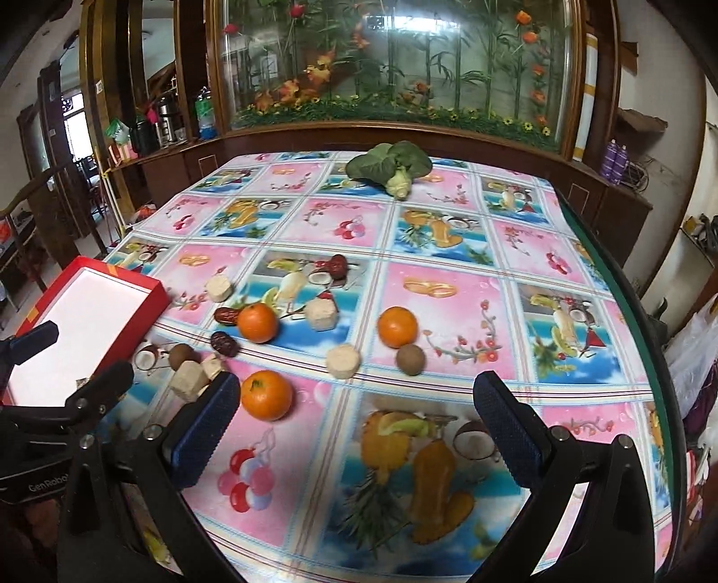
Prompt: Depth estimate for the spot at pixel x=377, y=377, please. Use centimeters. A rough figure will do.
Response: about 20cm

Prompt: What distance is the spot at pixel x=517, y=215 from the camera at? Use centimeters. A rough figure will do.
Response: about 40cm

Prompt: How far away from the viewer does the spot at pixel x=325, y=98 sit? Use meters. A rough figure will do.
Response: about 1.10m

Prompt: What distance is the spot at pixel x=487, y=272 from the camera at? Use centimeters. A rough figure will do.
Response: about 29cm

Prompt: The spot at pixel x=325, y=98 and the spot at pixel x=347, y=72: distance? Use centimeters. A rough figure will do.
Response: about 18cm

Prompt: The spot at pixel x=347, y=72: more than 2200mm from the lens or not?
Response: no

